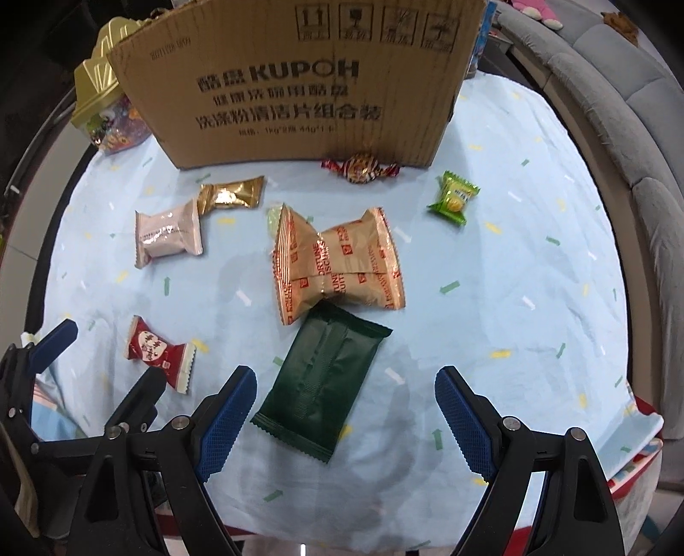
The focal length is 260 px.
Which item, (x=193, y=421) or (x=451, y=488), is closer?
(x=193, y=421)

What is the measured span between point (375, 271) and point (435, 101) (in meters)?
0.116

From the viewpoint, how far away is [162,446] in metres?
0.056

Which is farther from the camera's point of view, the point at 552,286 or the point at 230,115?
the point at 552,286

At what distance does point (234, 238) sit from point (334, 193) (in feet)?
0.268

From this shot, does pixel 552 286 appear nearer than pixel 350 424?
No

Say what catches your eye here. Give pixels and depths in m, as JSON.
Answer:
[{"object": "small green sachet", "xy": [453, 197], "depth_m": 0.171}, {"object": "red twist-wrapped candy", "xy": [361, 169], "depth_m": 0.177}, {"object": "dark green flat packet", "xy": [320, 381], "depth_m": 0.147}]

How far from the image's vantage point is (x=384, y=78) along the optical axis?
11.3cm

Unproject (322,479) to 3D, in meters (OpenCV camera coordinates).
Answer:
(-0.015, 0.118, 0.137)

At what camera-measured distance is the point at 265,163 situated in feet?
0.645

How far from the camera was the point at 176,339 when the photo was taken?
0.529 ft

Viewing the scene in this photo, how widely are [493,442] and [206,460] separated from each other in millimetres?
89

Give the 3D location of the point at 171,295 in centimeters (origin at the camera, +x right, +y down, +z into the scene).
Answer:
(-13.3, 0.1, 17.0)

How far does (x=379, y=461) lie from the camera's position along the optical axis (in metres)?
0.141

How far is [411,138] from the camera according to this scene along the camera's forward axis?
0.160m

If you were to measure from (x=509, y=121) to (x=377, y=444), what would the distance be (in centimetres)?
35.4

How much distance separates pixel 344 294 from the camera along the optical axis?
143 millimetres

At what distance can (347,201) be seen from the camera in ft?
0.611
